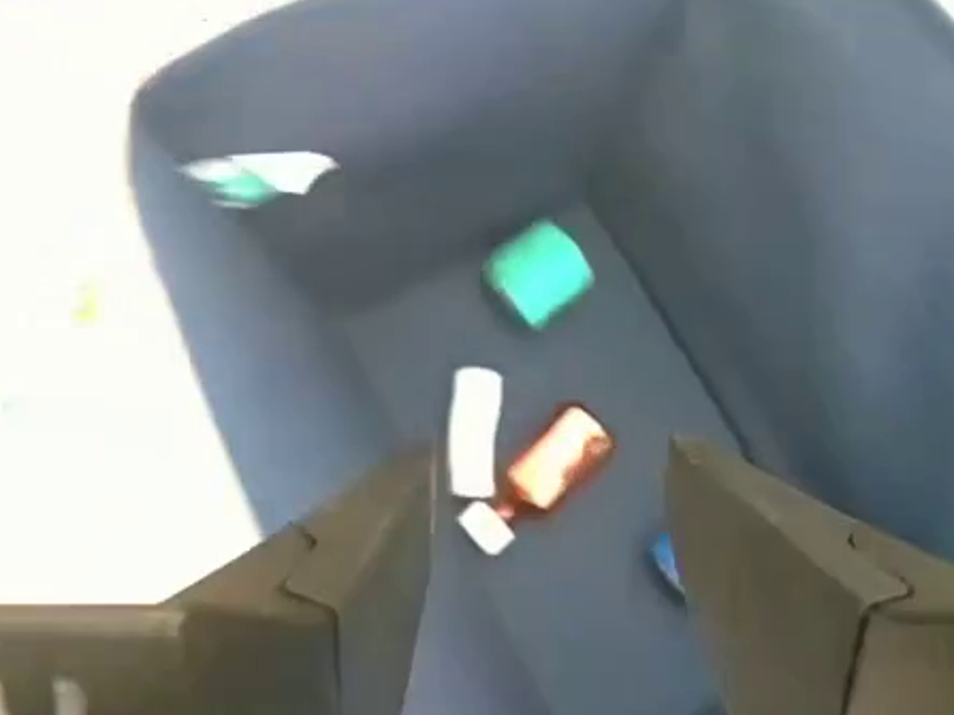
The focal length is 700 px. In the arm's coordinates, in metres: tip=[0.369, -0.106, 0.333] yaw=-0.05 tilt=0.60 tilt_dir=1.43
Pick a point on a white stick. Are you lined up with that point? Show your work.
White stick: pixel (474, 427)
Spot straight below the gripper: (462, 497)
Offset right in the picture ≈ 0.007 m
Offset up in the picture ≈ 0.045 m
Picture right, in the arm's axes = (cos(yaw), sin(yaw)) = (cos(-0.05), sin(-0.05)) = (0.999, -0.050)
Picture up, in the arm's axes = (-sin(yaw), cos(yaw)) = (0.050, 0.999)
Move = offset right × picture right + offset up × picture up = 0.007 × (0.999, -0.050) + 0.045 × (0.050, 0.999) = (0.009, 0.045) m
Goal = tip + move = (0.369, -0.106) + (0.009, 0.045) = (0.378, -0.061) m
Distance to move = √(0.009² + 0.045²) = 0.046 m
Lined up (within 0.02 m)? 0.046 ≥ 0.02, so no
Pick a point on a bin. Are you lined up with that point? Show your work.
Bin: pixel (737, 210)
Spot straight below the gripper: (462, 497)
Offset right in the picture ≈ 0.140 m
Offset up in the picture ≈ 0.149 m
Picture right, in the arm's axes = (cos(yaw), sin(yaw)) = (cos(-0.05), sin(-0.05)) = (0.999, -0.050)
Picture up, in the arm's axes = (-sin(yaw), cos(yaw)) = (0.050, 0.999)
Move = offset right × picture right + offset up × picture up = 0.140 × (0.999, -0.050) + 0.149 × (0.050, 0.999) = (0.147, 0.142) m
Goal = tip + move = (0.369, -0.106) + (0.147, 0.142) = (0.516, 0.036) m
Distance to move = √(0.147² + 0.142²) = 0.204 m
Lined up (within 0.02 m)? 0.204 ≥ 0.02, so no
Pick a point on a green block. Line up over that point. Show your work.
Green block: pixel (541, 274)
Spot straight below the gripper: (462, 497)
Offset right in the picture ≈ 0.047 m
Offset up in the picture ≈ 0.140 m
Picture right, in the arm's axes = (cos(yaw), sin(yaw)) = (cos(-0.05), sin(-0.05)) = (0.999, -0.050)
Picture up, in the arm's axes = (-sin(yaw), cos(yaw)) = (0.050, 0.999)
Move = offset right × picture right + offset up × picture up = 0.047 × (0.999, -0.050) + 0.140 × (0.050, 0.999) = (0.054, 0.138) m
Goal = tip + move = (0.369, -0.106) + (0.054, 0.138) = (0.423, 0.032) m
Distance to move = √(0.054² + 0.138²) = 0.148 m
Lined up to begin with (within 0.02 m)? 0.148 ≥ 0.02, so no
